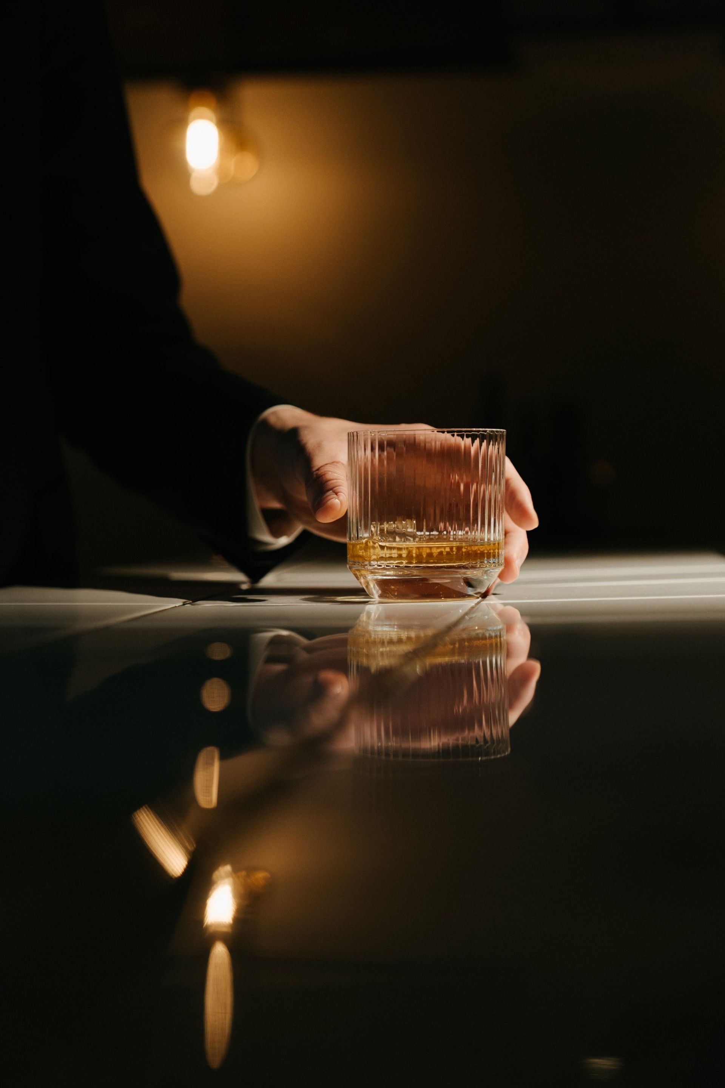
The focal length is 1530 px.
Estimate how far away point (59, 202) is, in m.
1.17
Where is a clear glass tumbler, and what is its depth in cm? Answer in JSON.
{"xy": [426, 510], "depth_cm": 79.8}
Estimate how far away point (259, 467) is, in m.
0.99
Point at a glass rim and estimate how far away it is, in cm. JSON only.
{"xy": [429, 430], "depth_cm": 80.7}
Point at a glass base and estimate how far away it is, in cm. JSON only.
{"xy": [424, 581], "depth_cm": 79.9}
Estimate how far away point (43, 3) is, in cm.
116.5
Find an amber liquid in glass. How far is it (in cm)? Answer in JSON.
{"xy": [425, 553], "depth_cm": 78.6}
